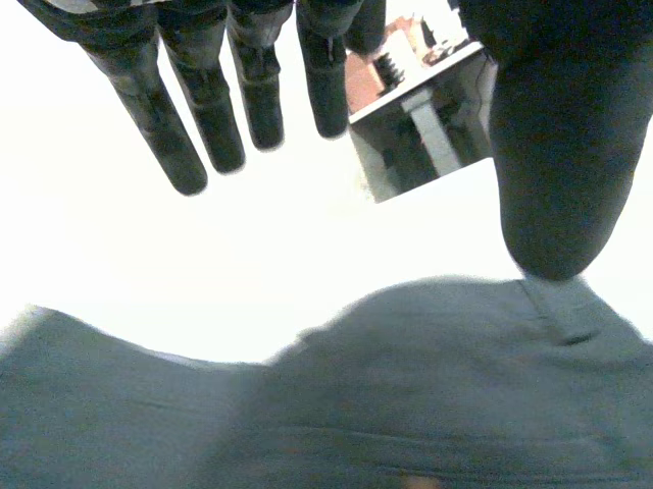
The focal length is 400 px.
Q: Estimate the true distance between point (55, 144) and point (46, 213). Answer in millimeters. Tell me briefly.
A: Roughly 133 mm in a straight line.
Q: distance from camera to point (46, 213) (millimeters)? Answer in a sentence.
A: The camera is 632 mm from point (46, 213).
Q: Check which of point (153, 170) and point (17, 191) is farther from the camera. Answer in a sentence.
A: Point (153, 170) is the farther one.
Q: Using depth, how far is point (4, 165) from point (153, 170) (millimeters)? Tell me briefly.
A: About 260 mm apart.
